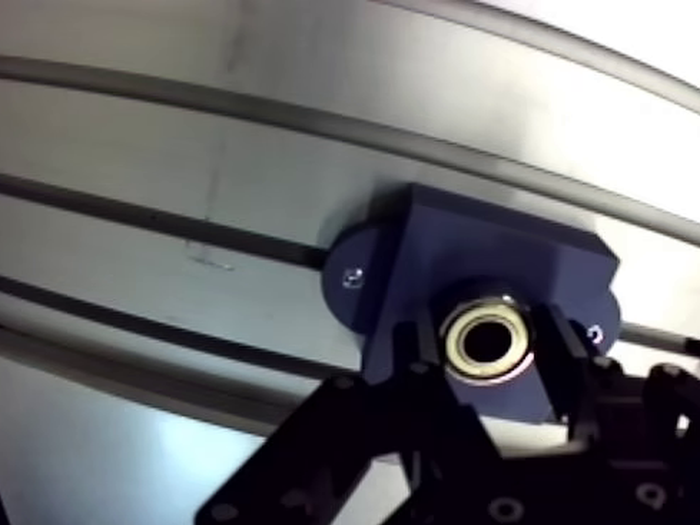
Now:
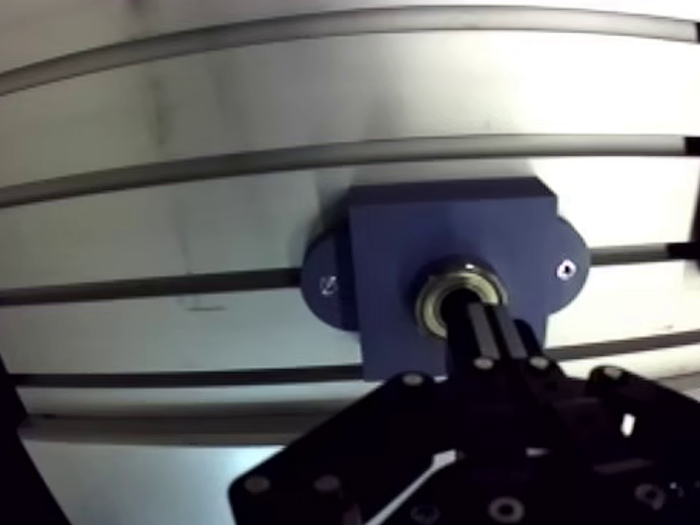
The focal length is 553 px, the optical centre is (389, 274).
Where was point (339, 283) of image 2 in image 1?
[366, 280]
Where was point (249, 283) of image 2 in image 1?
[266, 251]
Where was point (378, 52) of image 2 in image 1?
[490, 55]
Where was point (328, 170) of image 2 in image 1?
[393, 159]
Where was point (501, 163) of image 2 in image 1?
[567, 210]
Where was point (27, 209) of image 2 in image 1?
[52, 92]
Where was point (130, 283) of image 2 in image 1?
[135, 210]
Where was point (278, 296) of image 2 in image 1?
[293, 274]
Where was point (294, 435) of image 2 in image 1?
[259, 425]
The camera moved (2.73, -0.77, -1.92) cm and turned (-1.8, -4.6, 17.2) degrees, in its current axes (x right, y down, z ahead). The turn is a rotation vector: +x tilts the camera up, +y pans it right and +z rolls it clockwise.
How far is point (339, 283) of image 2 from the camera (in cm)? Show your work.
Same point in image 1: (366, 280)
Lens distortion: small
With the camera's turn undone = (366, 280) rotated by (1.8, 4.6, -17.2) degrees = (410, 263)
Parallax in x = 410 - 339 = 71 px
Pixels from centre = 410 - 389 = 21 px
Depth = (focal length * move right - pixels from centre * move ahead) / parallax = (553 * 2.73 - 21 * (-1.92)) / 71 = (1509.69 - (-40.32)) / 71 = 1550.01 / 71 = 21.8 cm
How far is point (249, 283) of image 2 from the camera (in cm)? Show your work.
Same point in image 1: (266, 251)
Lens distortion: small
With the camera's turn undone = (266, 251) rotated by (1.8, 4.6, -17.2) degrees = (307, 265)
Parallax in x = 307 - 249 = 58 px
Pixels from centre = 307 - 389 = -82 px
Depth = (focal length * move right - pixels from centre * move ahead) / parallax = (553 * 2.73 - (-82) * (-1.92)) / 58 = (1509.69 - 157.44) / 58 = 1352.25 / 58 = 23.3 cm
